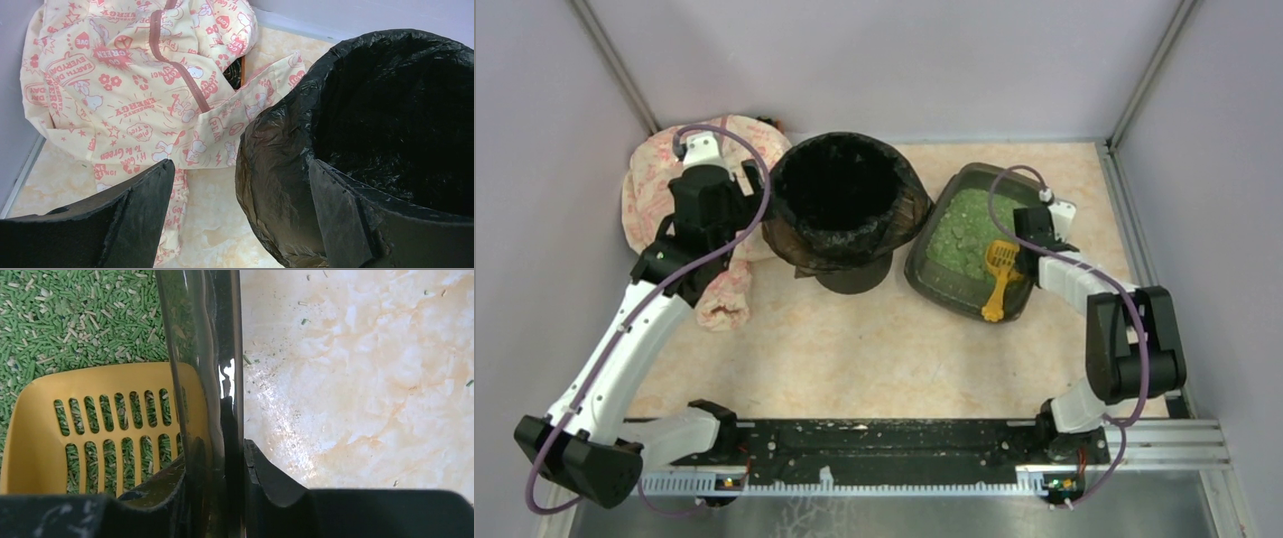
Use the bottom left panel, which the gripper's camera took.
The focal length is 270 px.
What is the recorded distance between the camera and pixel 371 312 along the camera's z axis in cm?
18.9

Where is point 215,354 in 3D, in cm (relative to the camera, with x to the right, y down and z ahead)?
(-0.7, -1.6, 8.7)

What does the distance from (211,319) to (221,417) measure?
33mm

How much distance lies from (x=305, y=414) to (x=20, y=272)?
18.9cm

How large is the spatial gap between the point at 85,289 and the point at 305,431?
0.16 meters

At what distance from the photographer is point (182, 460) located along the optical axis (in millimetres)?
105

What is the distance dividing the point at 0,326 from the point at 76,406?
2.29 inches

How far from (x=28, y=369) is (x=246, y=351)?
0.13m

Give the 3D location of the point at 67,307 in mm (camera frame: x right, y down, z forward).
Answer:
(-94, -53, 147)

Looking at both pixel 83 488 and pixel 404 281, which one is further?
pixel 404 281

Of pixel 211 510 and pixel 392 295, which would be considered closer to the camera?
pixel 211 510

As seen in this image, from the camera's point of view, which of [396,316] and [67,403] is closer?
[67,403]

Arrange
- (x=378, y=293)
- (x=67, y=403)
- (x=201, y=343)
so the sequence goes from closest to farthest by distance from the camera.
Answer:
(x=201, y=343) < (x=67, y=403) < (x=378, y=293)

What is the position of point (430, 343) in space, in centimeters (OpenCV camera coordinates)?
(13.9, -4.3, 19.6)

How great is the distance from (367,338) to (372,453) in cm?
8.3

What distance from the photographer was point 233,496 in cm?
10.4

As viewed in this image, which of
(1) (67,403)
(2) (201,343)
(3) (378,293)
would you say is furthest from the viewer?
(3) (378,293)

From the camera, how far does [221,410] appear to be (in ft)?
0.30

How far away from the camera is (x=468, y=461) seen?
0.21m

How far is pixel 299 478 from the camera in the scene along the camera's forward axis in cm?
19.5

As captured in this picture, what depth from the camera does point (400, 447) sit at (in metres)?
0.20

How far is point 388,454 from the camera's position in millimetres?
201

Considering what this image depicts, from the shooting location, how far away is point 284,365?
7.29 inches
